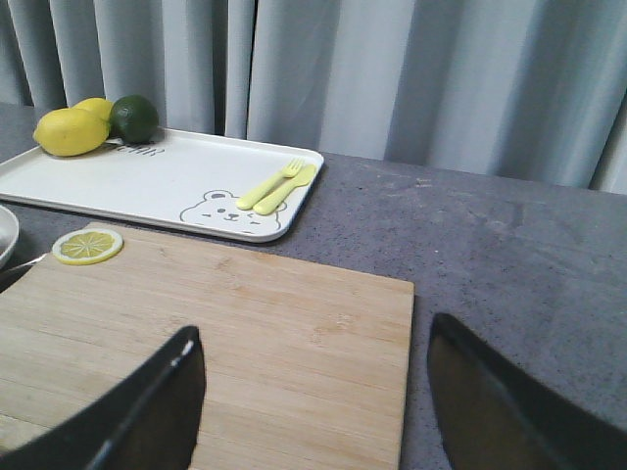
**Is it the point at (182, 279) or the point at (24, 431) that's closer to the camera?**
point at (24, 431)

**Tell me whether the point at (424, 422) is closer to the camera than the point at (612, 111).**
yep

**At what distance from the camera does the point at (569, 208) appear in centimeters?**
63.7

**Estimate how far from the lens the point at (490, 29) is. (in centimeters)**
66.0

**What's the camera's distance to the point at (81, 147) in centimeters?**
64.6

